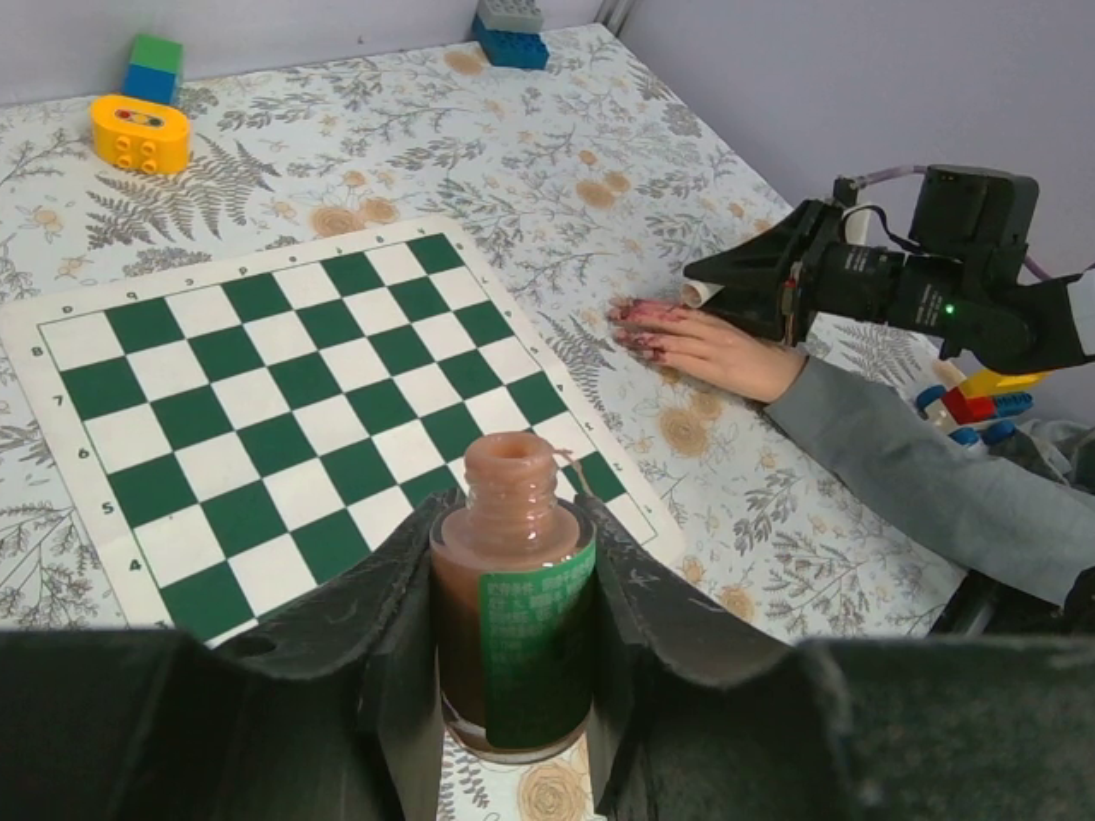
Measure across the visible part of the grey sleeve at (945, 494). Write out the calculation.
Actual size: about 8.4 cm
Edges: (920, 545), (967, 452)
Size in the image = sqrt((967 - 920)^2 + (545 - 452)^2) = 104 px
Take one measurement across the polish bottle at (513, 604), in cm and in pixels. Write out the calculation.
Actual size: about 5.2 cm
Edges: (513, 433), (513, 763)
Size in the image = 763 - 433 = 330 px
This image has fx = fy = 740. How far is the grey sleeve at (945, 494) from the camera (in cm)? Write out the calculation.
Distance = focal length * actual size / size in the image = 740 * 8.4 / 104 = 59.8 cm
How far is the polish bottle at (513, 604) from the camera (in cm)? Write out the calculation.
Distance = focal length * actual size / size in the image = 740 * 5.2 / 330 = 11.7 cm
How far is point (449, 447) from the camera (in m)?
0.495
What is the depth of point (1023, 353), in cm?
47.7
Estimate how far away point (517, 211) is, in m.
0.653
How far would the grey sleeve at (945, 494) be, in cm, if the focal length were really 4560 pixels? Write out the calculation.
Distance = focal length * actual size / size in the image = 4560 * 8.4 / 104 = 368.3 cm
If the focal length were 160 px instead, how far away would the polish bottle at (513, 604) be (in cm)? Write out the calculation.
Distance = focal length * actual size / size in the image = 160 * 5.2 / 330 = 2.5 cm
